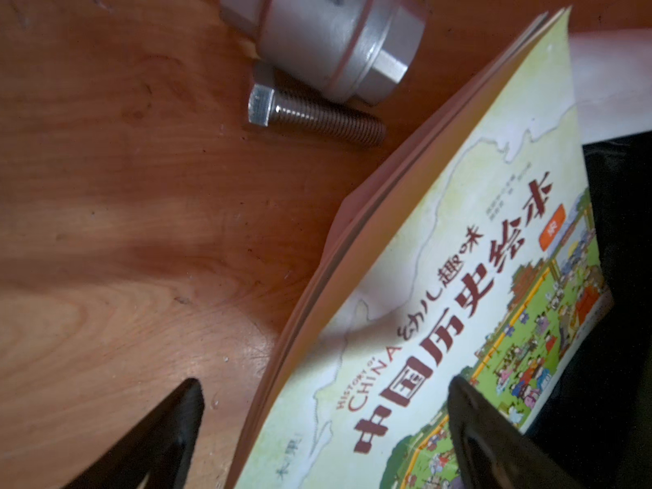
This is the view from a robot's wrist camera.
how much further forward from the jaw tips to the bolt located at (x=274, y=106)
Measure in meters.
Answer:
0.054 m more.
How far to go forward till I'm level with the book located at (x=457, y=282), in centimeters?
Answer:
Estimated 2.9 cm.
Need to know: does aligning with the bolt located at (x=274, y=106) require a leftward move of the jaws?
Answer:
yes
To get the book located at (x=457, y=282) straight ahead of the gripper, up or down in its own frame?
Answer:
You'd move up.
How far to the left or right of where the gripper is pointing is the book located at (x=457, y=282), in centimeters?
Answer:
Just about 5.5 cm right.
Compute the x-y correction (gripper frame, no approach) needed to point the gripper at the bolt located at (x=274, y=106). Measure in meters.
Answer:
Move the gripper 0.017 m left and 0.082 m up.
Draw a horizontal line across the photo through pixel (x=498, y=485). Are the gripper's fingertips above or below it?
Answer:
The gripper's fingertips appear above pixel (x=498, y=485) in the photo.
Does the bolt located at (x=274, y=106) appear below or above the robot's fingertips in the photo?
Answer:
The bolt located at (x=274, y=106) appears above the robot's fingertips in the photo.
